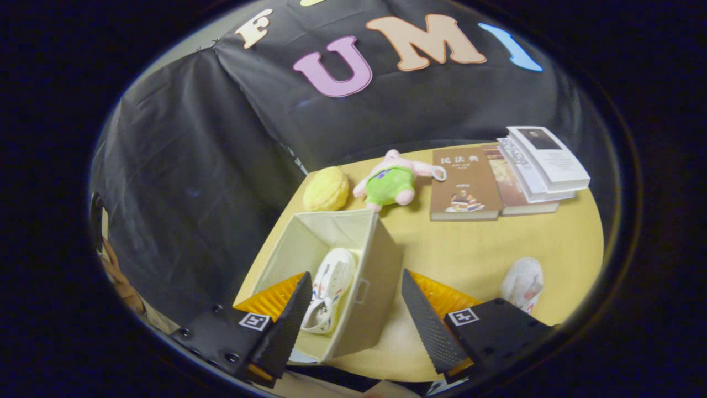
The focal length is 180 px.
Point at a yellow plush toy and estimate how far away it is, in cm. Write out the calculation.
Pixel: (327, 188)
Endpoints: (305, 188), (348, 188)
Size in pixels = 348 - 305 = 43 px
True size ≈ 13.9 cm
Distance = focal length * true size / size in pixels = 180 * 13.9 / 43 = 58.2 cm
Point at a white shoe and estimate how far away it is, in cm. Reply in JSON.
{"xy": [337, 268], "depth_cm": 34.2}
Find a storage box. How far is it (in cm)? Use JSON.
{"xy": [320, 231], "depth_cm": 37.7}
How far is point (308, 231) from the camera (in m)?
0.391
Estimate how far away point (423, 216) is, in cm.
41.5
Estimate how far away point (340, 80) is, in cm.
57.9
